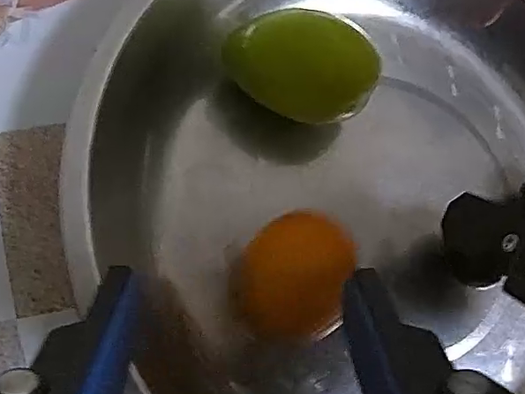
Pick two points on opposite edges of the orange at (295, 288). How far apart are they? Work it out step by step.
True size ≈ 3.5 cm
Opposite edges: (295, 211), (295, 337)
Apparent size = 337 - 211 = 126 px
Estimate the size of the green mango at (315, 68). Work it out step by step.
True size ≈ 5.0 cm
Opposite edges: (236, 29), (369, 95)
Apparent size = √((369 - 236)² + (95 - 29)²) = 148 px
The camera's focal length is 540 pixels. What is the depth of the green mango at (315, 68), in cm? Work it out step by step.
Depth = focal length × true size / apparent size = 540 × 5.0 / 148 = 18.2 cm
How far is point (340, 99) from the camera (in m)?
0.18
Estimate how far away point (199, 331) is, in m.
0.15
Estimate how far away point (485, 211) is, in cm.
15.3
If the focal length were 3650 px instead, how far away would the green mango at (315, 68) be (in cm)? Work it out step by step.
Depth = focal length × true size / apparent size = 3650 × 5.0 / 148 = 123.3 cm
